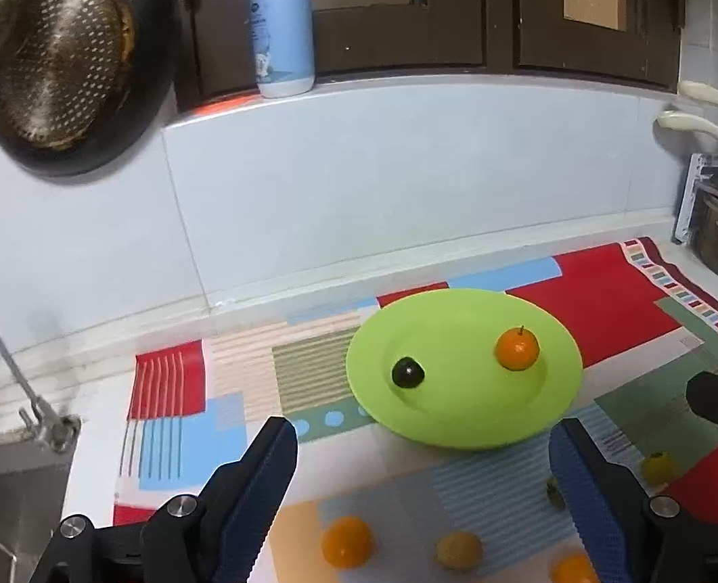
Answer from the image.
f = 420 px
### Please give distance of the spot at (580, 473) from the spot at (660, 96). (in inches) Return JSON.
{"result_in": 25.5}

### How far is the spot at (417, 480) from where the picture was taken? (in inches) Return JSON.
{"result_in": 11.2}

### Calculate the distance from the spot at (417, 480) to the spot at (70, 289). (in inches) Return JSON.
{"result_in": 16.4}

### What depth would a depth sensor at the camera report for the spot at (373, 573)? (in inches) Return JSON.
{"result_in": 8.9}

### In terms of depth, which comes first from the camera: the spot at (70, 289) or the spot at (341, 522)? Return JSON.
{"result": "spot at (341, 522)"}

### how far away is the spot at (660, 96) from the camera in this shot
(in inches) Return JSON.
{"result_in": 18.0}

